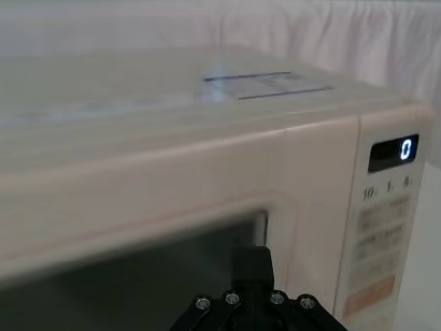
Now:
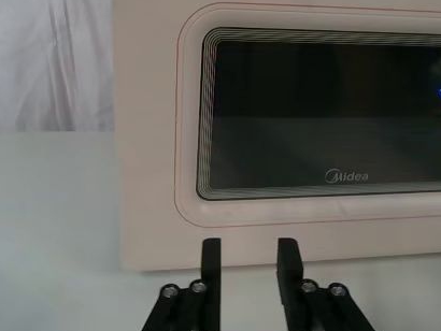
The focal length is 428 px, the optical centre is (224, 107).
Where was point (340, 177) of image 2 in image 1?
out of view
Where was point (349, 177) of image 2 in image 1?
out of view
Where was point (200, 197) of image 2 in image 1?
out of view
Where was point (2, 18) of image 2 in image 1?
out of view
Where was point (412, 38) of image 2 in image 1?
[139, 246]
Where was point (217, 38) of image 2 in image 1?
out of view
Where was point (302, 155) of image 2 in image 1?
out of view
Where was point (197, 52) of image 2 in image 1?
out of view
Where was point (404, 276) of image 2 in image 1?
out of view
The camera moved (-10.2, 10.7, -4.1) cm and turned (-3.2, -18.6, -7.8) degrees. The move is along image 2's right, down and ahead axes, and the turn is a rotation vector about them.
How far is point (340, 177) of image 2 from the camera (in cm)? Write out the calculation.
In image 1: out of view, so can't triangulate
Depth ≈ 32.0 cm
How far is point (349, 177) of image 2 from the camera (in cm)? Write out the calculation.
In image 1: out of view, so can't triangulate
Depth ≈ 32.1 cm
